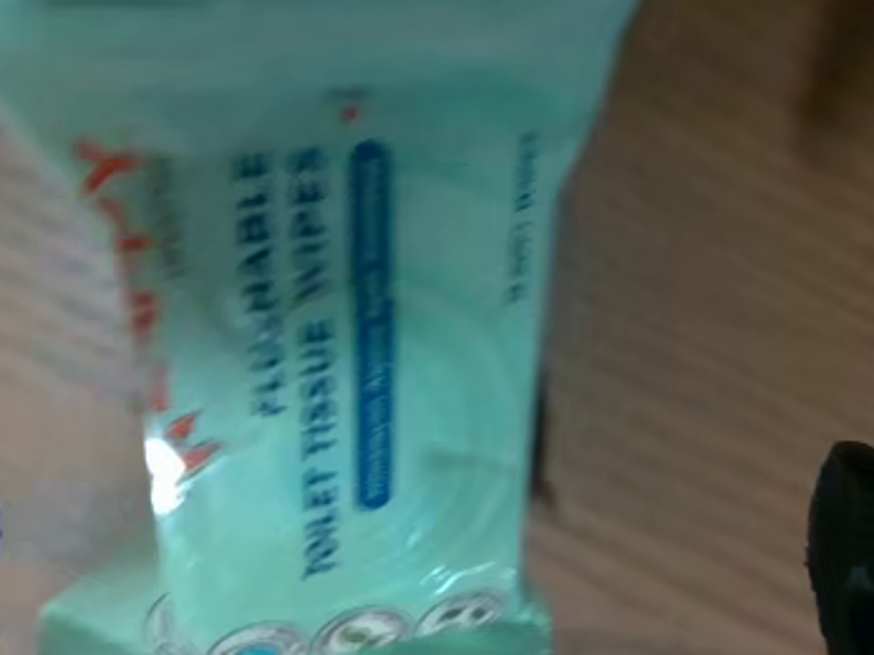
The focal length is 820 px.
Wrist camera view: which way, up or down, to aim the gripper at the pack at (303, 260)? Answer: Looks like up.
